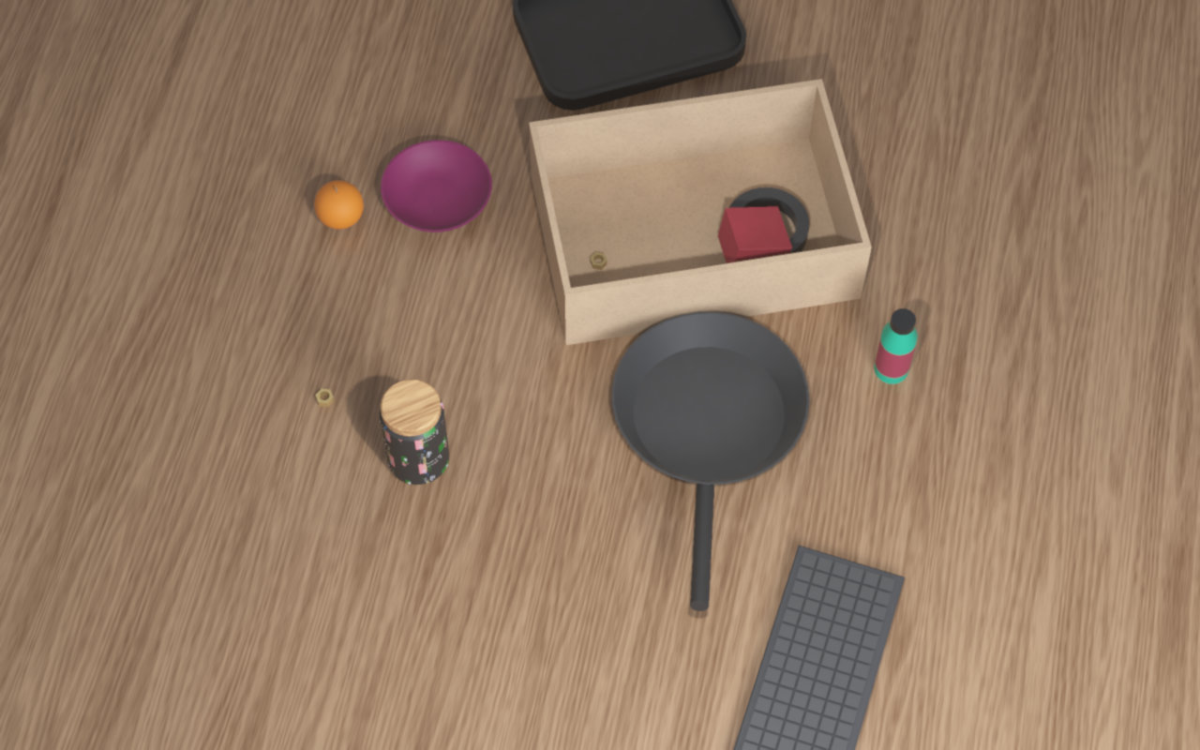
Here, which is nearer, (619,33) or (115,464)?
(115,464)

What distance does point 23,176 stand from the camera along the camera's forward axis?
2.807 metres

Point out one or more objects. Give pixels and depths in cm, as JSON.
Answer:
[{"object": "jar", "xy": [414, 431], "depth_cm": 247.0}, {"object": "bowl", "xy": [436, 186], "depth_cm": 279.8}]

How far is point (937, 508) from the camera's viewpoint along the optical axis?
2.575 metres

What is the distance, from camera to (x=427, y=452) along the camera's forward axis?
8.258 ft

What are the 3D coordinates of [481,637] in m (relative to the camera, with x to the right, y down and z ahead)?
(-0.138, 0.305, 2.491)

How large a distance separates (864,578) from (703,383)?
0.325 meters

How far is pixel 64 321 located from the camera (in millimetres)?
2699

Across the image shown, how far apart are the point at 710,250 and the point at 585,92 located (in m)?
0.299

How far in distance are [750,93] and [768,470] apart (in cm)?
49.2

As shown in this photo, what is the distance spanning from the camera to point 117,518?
2564 millimetres

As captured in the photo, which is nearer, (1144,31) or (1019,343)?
(1019,343)

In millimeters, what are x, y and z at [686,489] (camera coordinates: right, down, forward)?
(105, 139, 2586)

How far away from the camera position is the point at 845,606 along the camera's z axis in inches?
98.18

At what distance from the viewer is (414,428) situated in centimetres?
246.9

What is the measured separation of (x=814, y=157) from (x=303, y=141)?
676 millimetres

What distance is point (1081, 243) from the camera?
2.763 metres

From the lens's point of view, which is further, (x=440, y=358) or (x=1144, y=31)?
(x=1144, y=31)
